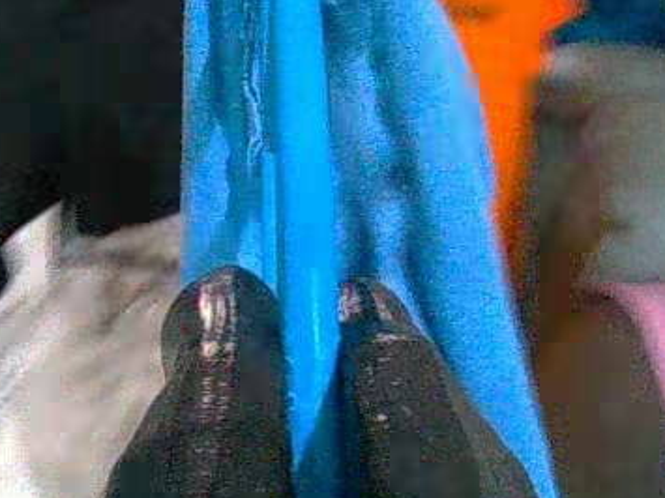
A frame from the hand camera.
Note to self: check how much farther the point at 609,51 is from the camera than the point at 319,57. Round it. -> Roughly 34 inches.
Which one's nearer, the point at 439,208 or the point at 289,246? -> The point at 289,246.
Tell me if the point at 429,334 is beyond 2 inches from the camera. Reply YES or NO. -> YES.
Which one is less deep in the scene, the point at 332,367 or the point at 437,234? -> The point at 332,367.
